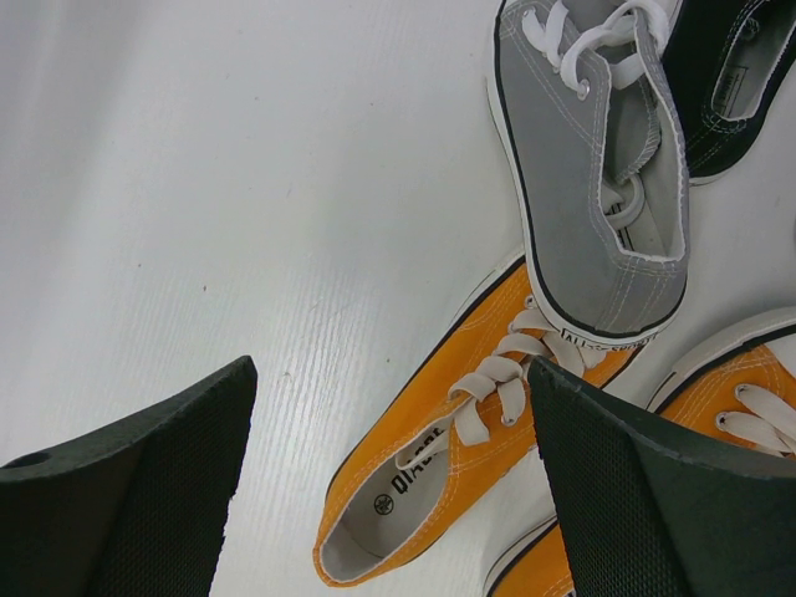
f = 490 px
<question>If you number the objects in this photo along a horizontal line so that the grey shoe at (592, 146) gets a smaller number than the orange shoe at (457, 428), do you start counting from the right or left?
A) left B) right</question>
<answer>B)</answer>
<question>If the camera photo were rotated 180 degrees, which side of the grey shoe at (592, 146) would the orange shoe at (457, 428) appear on: left or right?
A) left B) right</question>
<answer>B)</answer>
